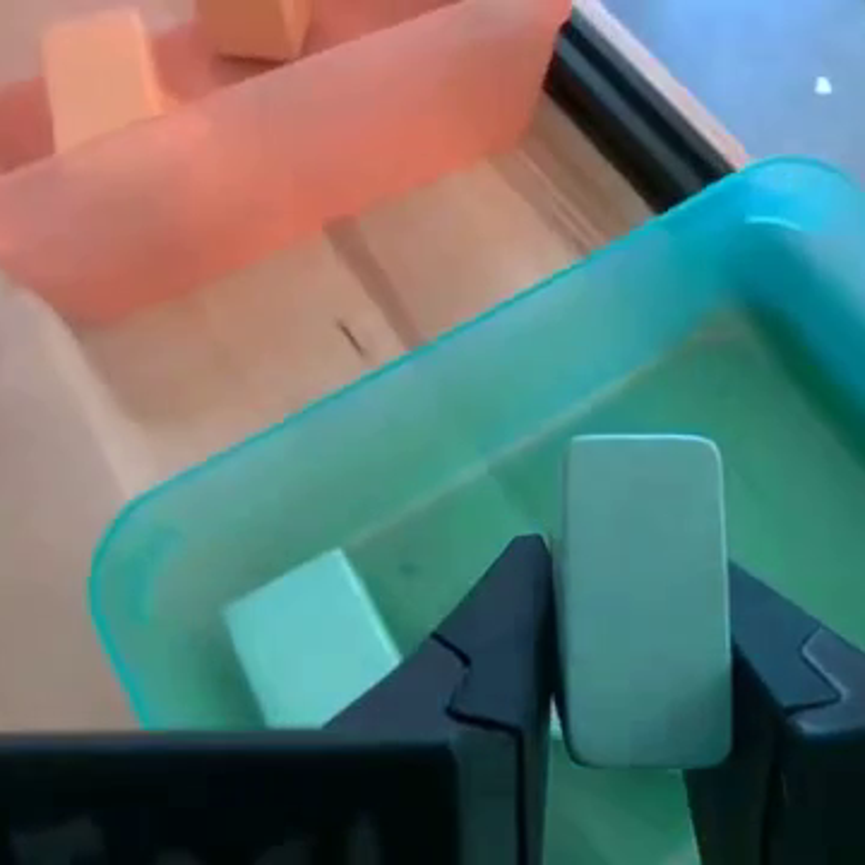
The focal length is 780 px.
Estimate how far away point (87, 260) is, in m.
0.205
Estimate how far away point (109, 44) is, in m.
0.251
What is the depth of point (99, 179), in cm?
18.3
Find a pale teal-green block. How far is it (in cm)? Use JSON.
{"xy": [645, 537], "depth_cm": 7.6}
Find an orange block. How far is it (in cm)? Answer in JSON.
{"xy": [99, 68], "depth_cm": 24.4}
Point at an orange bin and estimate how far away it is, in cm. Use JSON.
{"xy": [111, 219], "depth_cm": 19.6}
